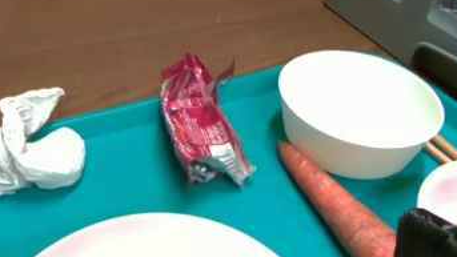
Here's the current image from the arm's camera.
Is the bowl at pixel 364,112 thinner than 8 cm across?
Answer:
no
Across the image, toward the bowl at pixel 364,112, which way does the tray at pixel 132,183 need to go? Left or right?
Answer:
right
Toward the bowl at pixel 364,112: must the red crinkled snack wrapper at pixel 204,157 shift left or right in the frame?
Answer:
right
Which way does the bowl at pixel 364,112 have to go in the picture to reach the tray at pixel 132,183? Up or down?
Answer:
down
